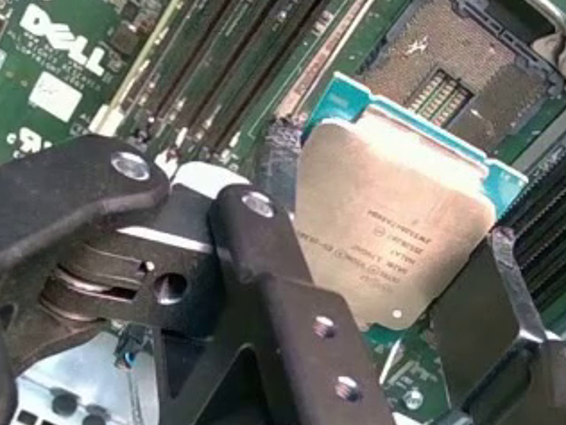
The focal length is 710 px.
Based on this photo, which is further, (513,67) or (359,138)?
(513,67)

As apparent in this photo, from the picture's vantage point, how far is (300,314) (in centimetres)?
8.5

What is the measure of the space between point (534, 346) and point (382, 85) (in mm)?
112

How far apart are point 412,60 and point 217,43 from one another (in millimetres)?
57

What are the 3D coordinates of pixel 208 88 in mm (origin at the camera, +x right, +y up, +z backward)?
(-22, 37, -215)

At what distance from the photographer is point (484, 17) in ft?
0.654

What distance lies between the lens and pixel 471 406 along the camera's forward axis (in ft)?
0.412

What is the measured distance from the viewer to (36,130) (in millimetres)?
231

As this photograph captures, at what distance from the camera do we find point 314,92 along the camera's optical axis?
216 millimetres

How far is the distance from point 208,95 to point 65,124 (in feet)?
0.159

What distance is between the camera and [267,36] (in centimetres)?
20.8

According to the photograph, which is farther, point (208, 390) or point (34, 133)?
point (34, 133)

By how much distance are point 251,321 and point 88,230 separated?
0.026 meters

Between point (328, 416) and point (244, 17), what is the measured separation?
0.154 meters

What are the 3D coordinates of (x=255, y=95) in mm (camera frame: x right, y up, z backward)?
(-8, 35, -216)

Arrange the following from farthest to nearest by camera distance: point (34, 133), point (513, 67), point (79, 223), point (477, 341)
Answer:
point (34, 133) → point (513, 67) → point (477, 341) → point (79, 223)

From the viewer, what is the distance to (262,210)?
11.3 centimetres

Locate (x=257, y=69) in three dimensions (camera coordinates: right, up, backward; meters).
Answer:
(-0.007, 0.042, -0.213)

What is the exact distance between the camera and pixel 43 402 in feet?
1.008

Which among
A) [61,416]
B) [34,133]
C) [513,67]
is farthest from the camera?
[61,416]

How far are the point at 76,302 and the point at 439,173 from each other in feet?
0.249

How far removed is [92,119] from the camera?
0.228 meters
